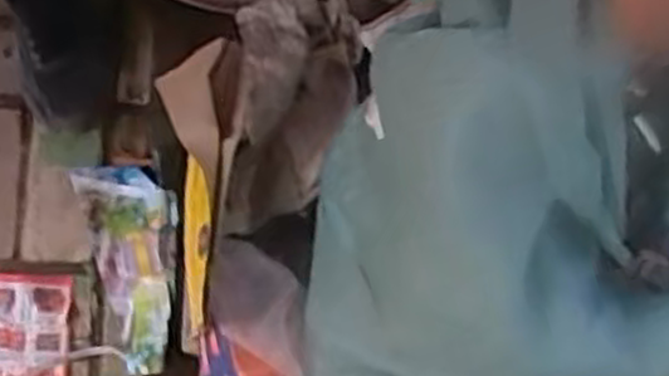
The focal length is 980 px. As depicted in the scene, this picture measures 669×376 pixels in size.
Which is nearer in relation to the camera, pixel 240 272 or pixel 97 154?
pixel 240 272

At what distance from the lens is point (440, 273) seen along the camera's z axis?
708 mm

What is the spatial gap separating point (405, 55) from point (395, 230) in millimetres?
138

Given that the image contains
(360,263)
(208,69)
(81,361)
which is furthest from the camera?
(81,361)

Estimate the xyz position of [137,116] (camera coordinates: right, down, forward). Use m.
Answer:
(-0.233, -0.086, 1.146)

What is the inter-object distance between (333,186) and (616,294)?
0.27 m

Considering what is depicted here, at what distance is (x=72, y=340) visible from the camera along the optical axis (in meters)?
1.08

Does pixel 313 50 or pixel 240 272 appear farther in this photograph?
pixel 313 50

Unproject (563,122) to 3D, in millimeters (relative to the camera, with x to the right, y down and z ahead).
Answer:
(143, -41, 650)

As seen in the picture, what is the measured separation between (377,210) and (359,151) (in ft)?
0.23

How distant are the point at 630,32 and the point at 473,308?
21.6cm

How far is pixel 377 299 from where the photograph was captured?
815mm

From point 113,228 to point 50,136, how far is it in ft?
0.44

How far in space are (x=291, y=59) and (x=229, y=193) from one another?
153 millimetres

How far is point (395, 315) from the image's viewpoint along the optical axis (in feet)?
2.58

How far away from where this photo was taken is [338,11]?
98.7 centimetres

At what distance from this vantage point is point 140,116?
1.15 meters

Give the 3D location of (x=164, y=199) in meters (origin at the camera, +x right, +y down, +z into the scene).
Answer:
(-0.193, 0.012, 1.101)

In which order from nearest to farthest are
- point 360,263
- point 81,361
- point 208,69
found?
point 360,263 → point 208,69 → point 81,361

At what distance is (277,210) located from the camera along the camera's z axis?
0.92 m

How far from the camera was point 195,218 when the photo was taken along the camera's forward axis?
909mm

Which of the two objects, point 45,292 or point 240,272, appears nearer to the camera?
point 240,272

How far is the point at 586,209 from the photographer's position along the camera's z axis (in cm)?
67.2
